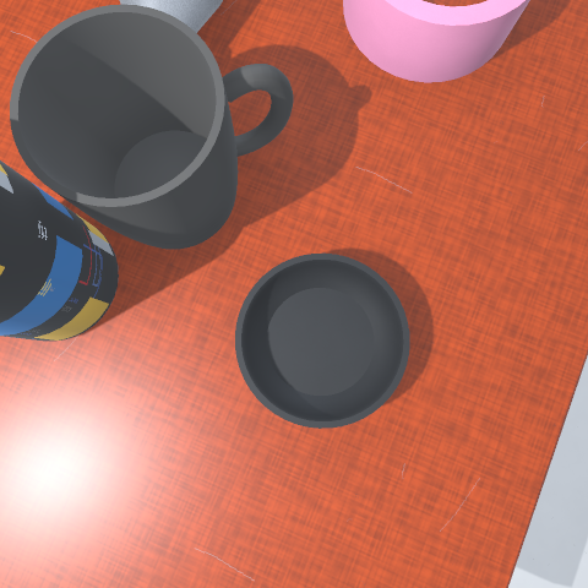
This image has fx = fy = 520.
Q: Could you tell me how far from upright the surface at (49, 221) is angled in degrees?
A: 0 deg
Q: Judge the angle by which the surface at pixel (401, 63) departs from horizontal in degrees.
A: 90 deg
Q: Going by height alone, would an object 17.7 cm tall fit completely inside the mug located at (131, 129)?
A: nope
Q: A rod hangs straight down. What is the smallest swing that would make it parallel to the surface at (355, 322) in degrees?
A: 90 deg
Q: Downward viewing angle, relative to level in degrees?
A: 82 deg
